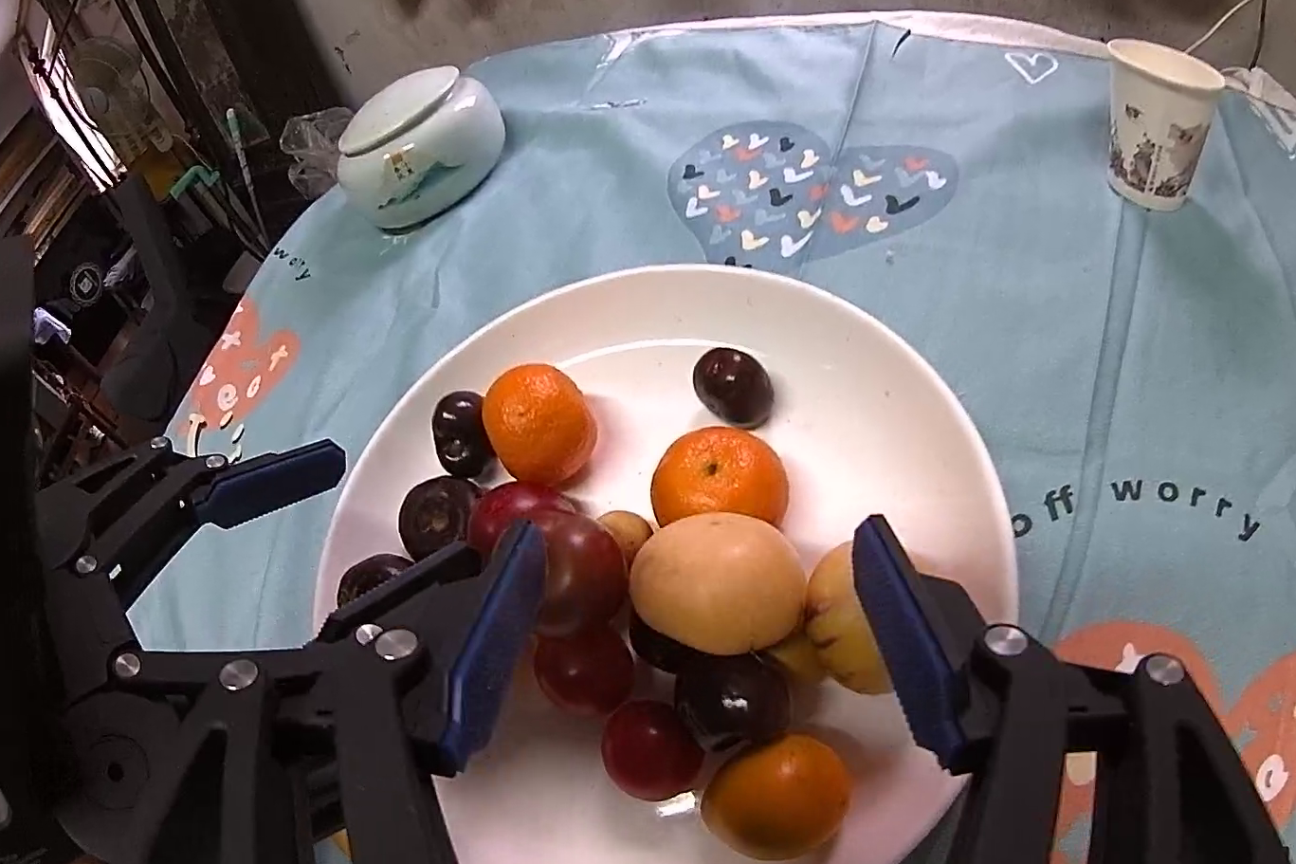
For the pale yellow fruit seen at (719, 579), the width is 4.7 cm.
